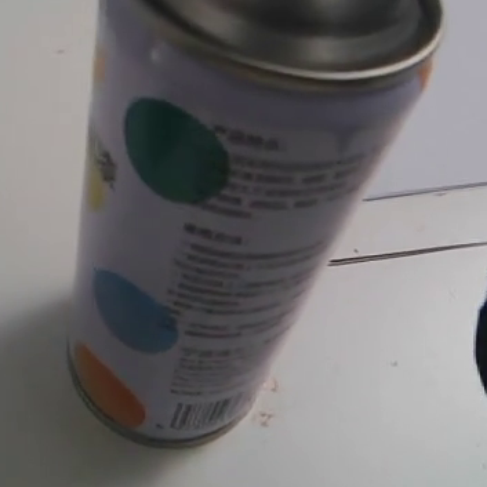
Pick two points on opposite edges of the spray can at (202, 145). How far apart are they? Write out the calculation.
True size ~ 5.4 cm
Edges: (89, 136), (379, 160)
Apparent size = sqrt((379 - 89)**2 + (160 - 136)**2) = 291 px
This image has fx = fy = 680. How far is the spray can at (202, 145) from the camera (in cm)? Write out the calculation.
Distance = focal length * true size / apparent size = 680 * 5.4 / 291 = 12.6 cm
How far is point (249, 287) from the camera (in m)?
0.13
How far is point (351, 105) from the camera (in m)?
0.10
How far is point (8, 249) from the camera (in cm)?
22.6
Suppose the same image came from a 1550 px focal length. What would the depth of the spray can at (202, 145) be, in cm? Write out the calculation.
Distance = focal length * true size / apparent size = 1550 * 5.4 / 291 = 28.8 cm
